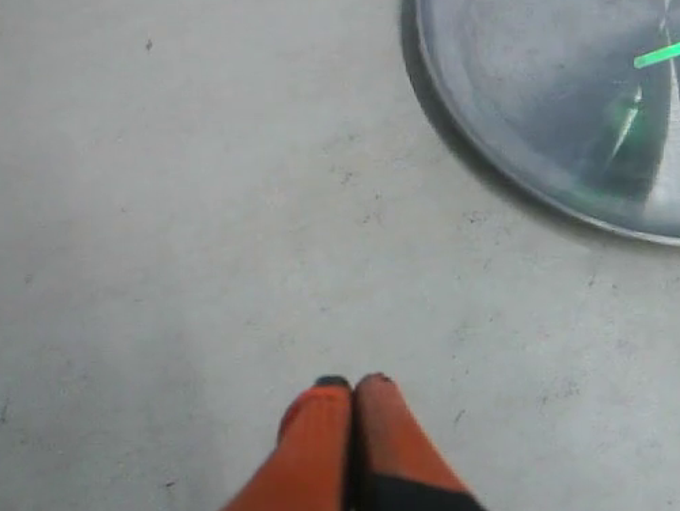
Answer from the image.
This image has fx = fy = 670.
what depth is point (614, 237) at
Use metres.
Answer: Roughly 0.315m from the viewpoint.
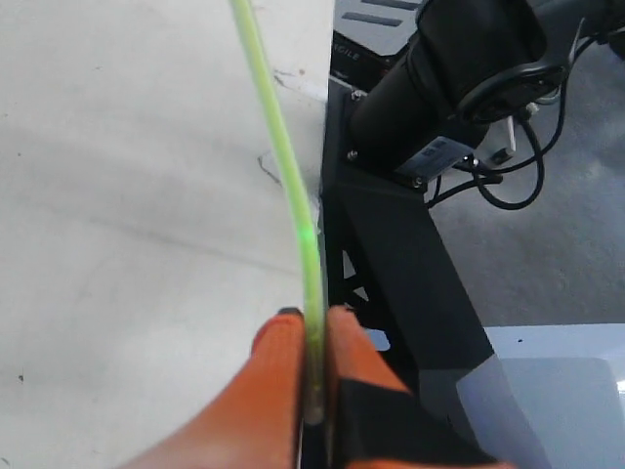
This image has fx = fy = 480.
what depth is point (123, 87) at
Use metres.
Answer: Roughly 0.364m from the viewpoint.
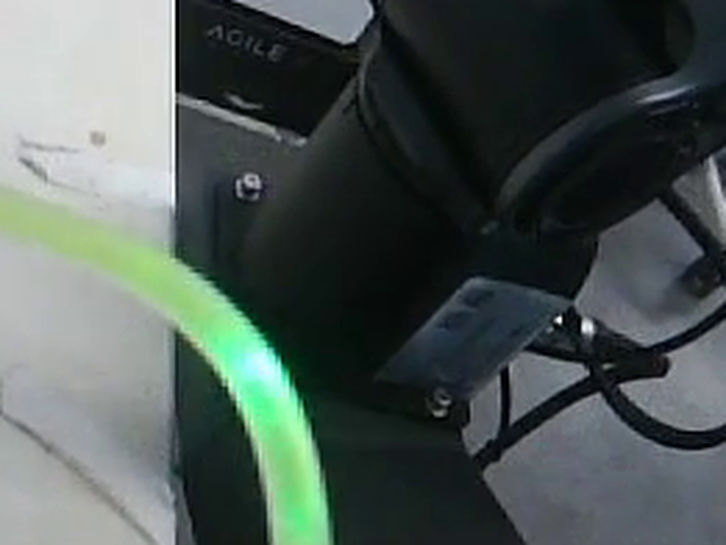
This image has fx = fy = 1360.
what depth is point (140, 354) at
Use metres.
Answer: Roughly 0.423m from the viewpoint.
